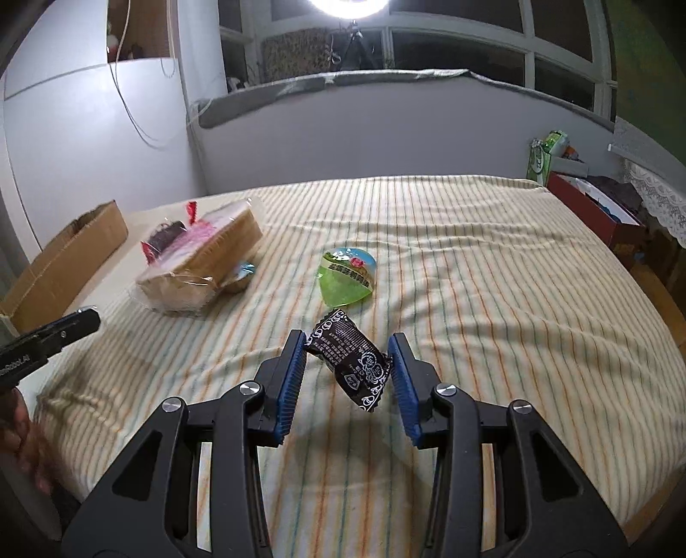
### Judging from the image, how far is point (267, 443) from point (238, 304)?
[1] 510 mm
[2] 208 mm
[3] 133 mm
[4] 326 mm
3

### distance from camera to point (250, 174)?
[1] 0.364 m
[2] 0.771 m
2

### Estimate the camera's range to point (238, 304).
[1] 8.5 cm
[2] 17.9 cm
2

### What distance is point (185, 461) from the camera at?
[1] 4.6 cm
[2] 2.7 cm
1

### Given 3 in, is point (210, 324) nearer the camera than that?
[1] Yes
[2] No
2

